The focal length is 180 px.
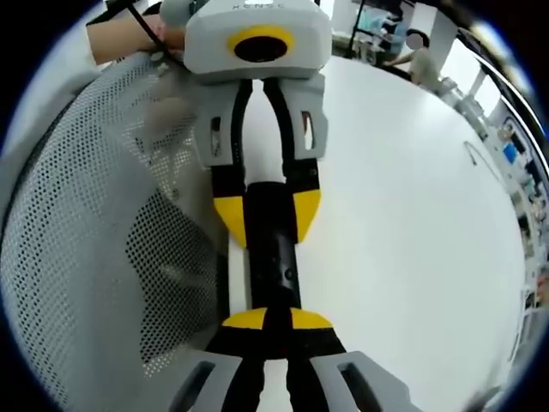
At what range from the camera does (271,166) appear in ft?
0.62

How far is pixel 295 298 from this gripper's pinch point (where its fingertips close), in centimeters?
0.6

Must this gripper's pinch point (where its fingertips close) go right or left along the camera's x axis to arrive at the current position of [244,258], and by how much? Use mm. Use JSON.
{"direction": "left", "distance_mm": 37}

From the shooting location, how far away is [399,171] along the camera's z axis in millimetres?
202

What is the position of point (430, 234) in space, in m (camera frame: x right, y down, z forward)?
(0.195, 0.019, 0.166)

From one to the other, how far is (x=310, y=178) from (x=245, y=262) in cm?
8.5

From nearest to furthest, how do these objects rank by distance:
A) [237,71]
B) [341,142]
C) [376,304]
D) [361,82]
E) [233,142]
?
[237,71]
[233,142]
[376,304]
[341,142]
[361,82]

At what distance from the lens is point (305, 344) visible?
6.3cm

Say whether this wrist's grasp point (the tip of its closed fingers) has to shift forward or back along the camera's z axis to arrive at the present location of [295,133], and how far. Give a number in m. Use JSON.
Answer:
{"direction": "back", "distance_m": 0.020}

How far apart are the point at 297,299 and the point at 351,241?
7.6cm

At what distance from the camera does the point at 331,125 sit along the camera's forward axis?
0.748 ft

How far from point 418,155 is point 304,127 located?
9.89 inches

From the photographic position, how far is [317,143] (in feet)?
0.37

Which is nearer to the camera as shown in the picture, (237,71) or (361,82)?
(237,71)

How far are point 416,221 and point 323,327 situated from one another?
185 mm

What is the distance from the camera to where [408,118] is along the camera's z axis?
27.2 cm

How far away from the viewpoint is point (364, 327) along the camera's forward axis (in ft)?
0.42

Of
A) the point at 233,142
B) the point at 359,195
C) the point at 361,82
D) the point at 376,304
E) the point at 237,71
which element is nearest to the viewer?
the point at 237,71

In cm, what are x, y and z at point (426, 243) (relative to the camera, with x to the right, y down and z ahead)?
(18.4, 2.8, 16.2)

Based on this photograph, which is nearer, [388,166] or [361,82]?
[388,166]

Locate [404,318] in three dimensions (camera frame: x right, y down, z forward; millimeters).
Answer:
(132, 100, 130)

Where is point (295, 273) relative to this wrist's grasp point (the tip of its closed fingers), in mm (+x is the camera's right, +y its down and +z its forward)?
(5, -13, 10)

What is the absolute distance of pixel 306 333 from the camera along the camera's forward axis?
0.07 meters

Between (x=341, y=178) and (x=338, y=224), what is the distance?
5.6cm

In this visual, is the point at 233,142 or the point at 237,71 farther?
the point at 233,142

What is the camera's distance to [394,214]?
0.574 ft

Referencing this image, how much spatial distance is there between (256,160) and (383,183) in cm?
15.4
